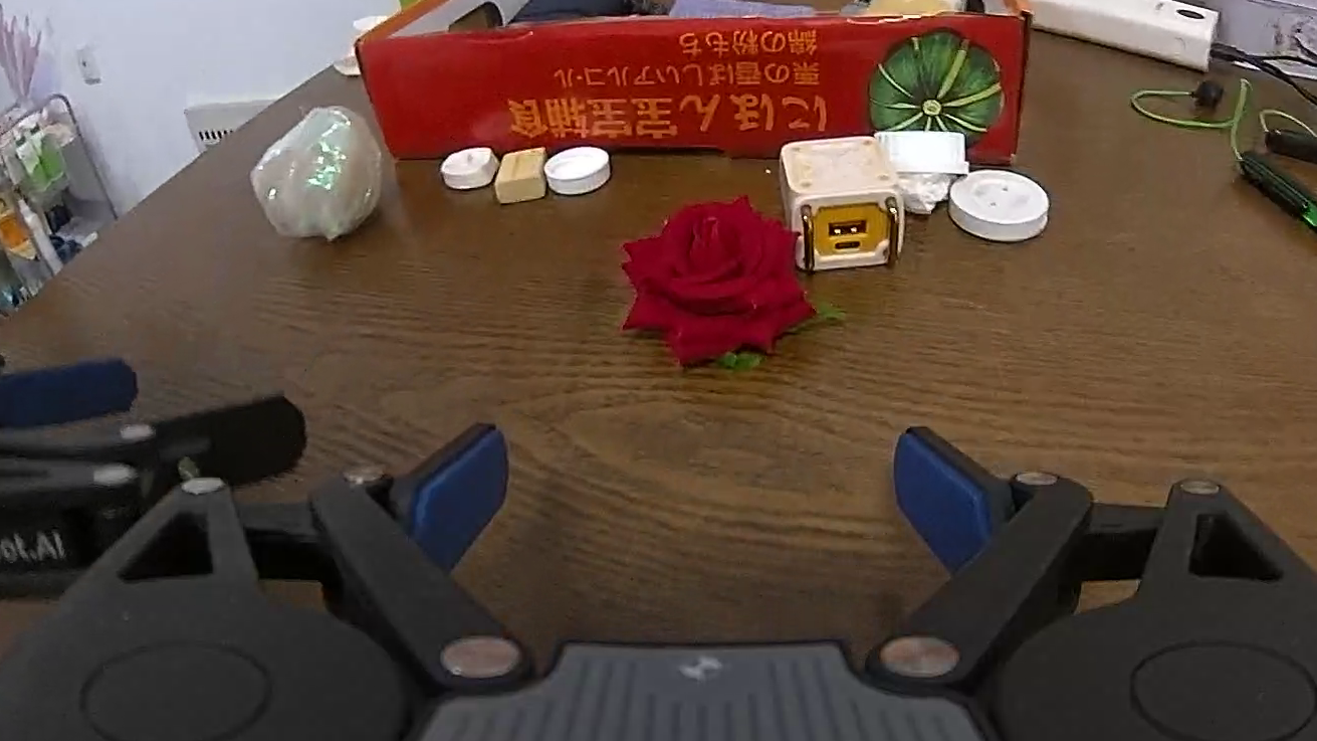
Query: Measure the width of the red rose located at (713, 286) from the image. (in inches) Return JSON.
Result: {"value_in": 2.2}
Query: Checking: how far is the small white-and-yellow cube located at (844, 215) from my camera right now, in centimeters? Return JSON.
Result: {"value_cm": 25.2}
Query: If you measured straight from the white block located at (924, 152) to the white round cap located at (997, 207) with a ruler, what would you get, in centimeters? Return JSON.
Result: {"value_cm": 3.5}
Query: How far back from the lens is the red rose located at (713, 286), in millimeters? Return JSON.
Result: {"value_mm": 221}
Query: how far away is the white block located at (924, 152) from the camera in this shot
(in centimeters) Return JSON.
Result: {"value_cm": 27.8}
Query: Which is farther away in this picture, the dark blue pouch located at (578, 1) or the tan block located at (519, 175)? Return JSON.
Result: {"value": "dark blue pouch"}
